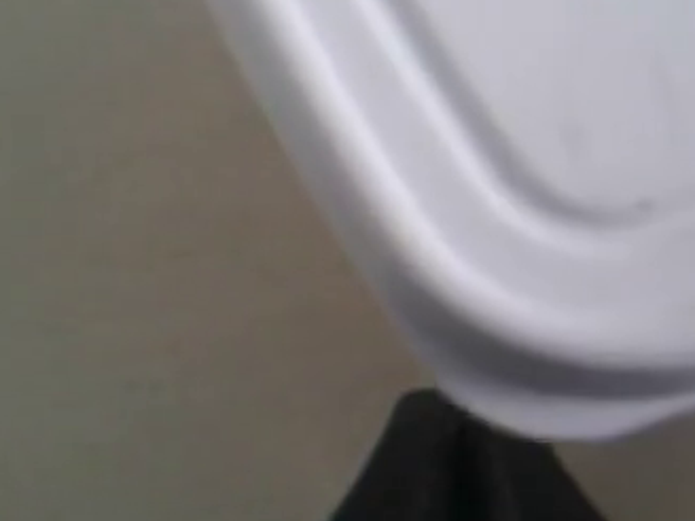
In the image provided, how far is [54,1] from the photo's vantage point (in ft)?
0.558

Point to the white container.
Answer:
(685, 5)

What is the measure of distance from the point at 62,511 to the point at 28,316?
0.028 m

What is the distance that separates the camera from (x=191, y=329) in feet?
0.507

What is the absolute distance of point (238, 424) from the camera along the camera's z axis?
150 mm

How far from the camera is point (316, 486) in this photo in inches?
5.80

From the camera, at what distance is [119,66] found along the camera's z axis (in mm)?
166

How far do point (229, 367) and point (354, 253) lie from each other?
0.94 inches

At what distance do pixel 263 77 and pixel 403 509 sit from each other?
9.1 cm

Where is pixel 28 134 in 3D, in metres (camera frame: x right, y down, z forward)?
(-0.048, -0.019, 0.164)

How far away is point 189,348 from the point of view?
15.4 cm

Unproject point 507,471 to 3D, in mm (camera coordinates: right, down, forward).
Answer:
(15, 19, 95)

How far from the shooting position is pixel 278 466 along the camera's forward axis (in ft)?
0.487

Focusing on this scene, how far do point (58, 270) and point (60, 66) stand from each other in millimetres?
33

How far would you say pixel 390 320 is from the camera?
152 millimetres
